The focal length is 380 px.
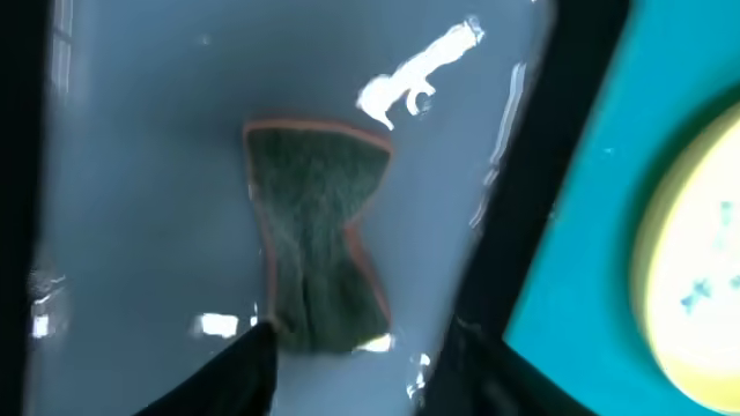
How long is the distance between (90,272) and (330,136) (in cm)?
11.1

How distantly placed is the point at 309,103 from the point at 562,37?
0.105 meters

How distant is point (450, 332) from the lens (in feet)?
0.585

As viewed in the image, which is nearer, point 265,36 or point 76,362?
point 265,36

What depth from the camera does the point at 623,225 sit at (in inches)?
7.23

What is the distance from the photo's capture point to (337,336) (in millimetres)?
150

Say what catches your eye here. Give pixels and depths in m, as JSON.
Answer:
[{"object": "green sponge", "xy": [312, 250], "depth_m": 0.143}]

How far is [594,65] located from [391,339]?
0.149m

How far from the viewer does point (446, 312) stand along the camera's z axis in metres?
0.175

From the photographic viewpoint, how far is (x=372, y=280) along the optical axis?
0.165 m

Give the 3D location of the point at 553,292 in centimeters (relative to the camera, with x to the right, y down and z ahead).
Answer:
(9.2, 4.2, 18.8)

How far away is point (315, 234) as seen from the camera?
0.464ft

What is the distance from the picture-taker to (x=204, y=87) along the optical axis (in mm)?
136

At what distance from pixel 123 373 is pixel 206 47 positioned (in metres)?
0.141

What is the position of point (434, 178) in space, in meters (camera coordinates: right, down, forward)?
(0.026, -0.013, 0.158)

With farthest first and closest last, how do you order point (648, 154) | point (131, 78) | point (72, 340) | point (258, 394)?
1. point (648, 154)
2. point (72, 340)
3. point (131, 78)
4. point (258, 394)

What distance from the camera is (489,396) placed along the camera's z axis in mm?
78

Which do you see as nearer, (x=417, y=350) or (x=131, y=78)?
(x=131, y=78)
